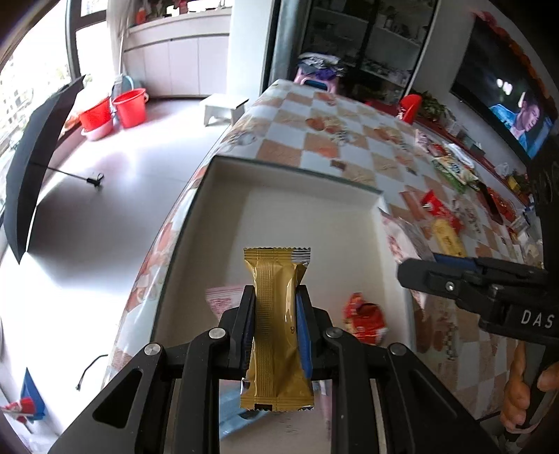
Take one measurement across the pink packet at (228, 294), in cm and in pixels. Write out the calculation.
Physical size ~ 3.2 cm
Endpoints: (209, 306), (241, 286)
Apparent size = sqrt((241 - 209)**2 + (306 - 286)**2) = 38 px
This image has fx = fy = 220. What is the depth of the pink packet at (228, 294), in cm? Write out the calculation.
Distance = focal length * physical size / apparent size = 220 * 3.2 / 38 = 18.5 cm
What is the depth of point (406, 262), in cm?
11.4
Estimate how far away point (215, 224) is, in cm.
20.8
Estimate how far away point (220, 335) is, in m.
0.08
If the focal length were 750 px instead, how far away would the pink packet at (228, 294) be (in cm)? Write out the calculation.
Distance = focal length * physical size / apparent size = 750 * 3.2 / 38 = 63.2 cm
